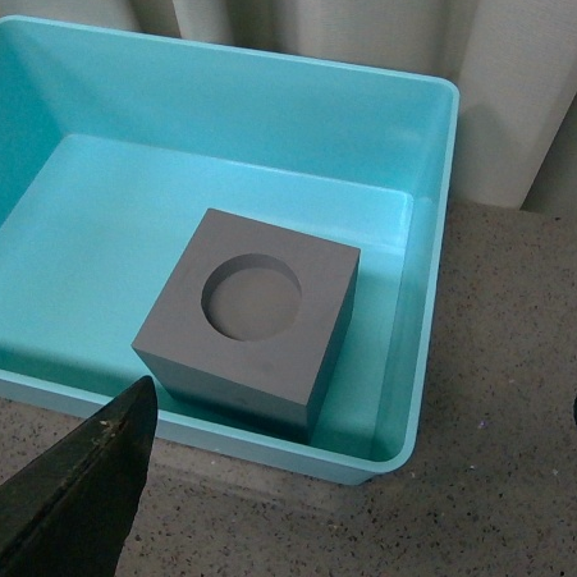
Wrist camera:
Operator: Distance the end effector must still advance to come level with the box located at (71, 154)? Answer in inches. Use a full sentence.
Robot: For the fingertips to be even with the box located at (71, 154), the arm must advance 13.3 in.
Operator: By how much, and which way, is the box located at (71, 154) off to the side of the gripper? Answer in inches. Use a full sentence.
Robot: The lateral offset of the box located at (71, 154) from the gripper fingertips is 8.3 in left.
